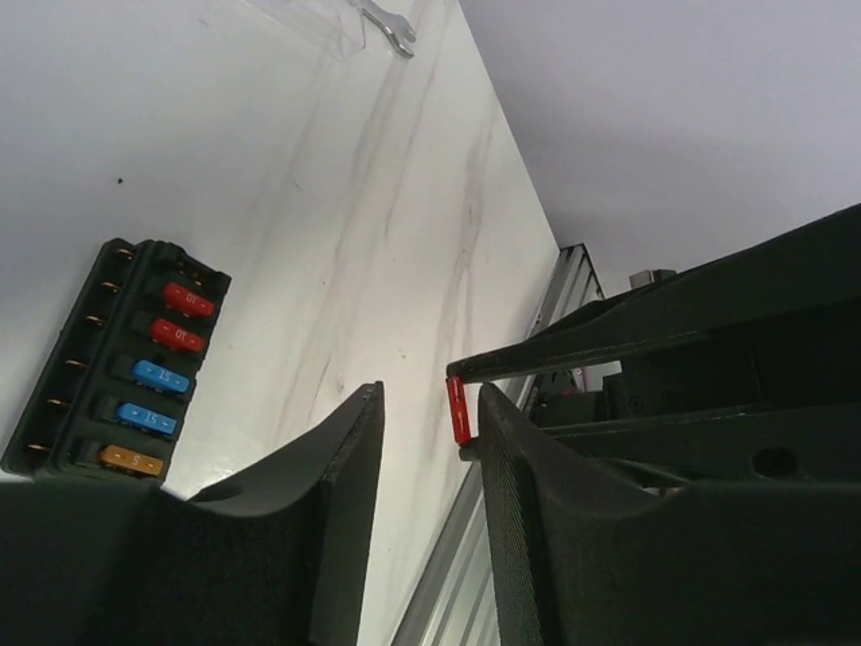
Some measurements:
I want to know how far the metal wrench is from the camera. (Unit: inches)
17 in

